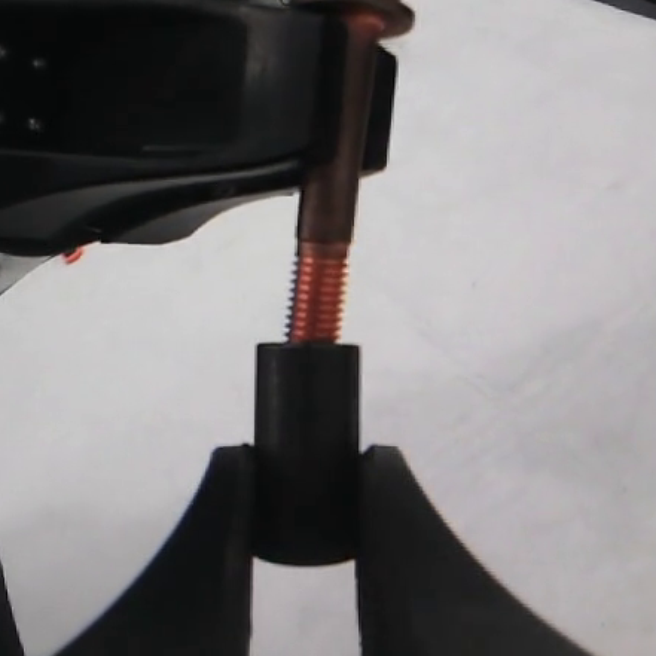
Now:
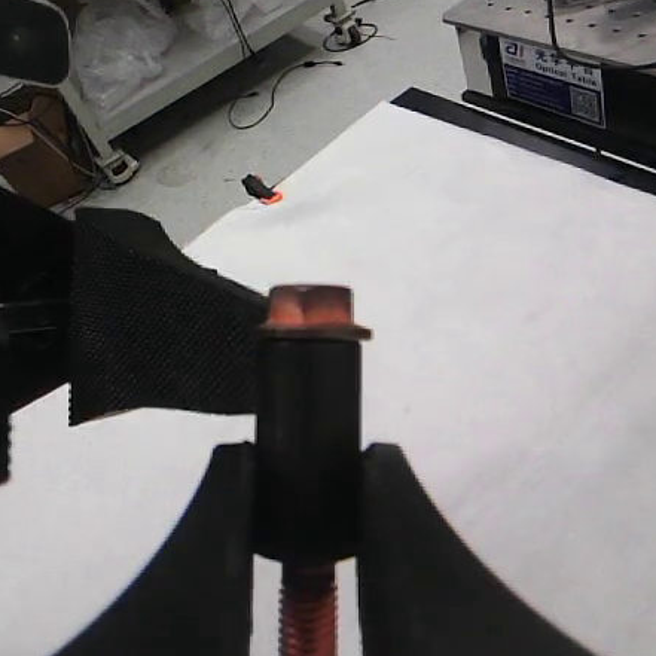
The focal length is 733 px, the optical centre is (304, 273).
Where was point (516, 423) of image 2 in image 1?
[592, 296]
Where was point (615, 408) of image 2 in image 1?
out of view
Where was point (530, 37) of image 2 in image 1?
out of view
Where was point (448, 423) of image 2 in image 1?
[517, 296]
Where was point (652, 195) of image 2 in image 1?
out of view
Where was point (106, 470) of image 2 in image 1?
[165, 338]
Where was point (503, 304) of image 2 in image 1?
[581, 174]
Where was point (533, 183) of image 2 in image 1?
[620, 43]
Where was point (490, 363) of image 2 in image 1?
[564, 236]
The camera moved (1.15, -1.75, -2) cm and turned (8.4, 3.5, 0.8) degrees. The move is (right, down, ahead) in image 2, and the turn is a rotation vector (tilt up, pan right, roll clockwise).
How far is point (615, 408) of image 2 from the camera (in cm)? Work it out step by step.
In image 1: out of view, so can't triangulate
Estimated depth ≈ 44.4 cm
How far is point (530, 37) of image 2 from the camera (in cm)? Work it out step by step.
In image 1: out of view, so can't triangulate
Estimated depth ≈ 68.2 cm
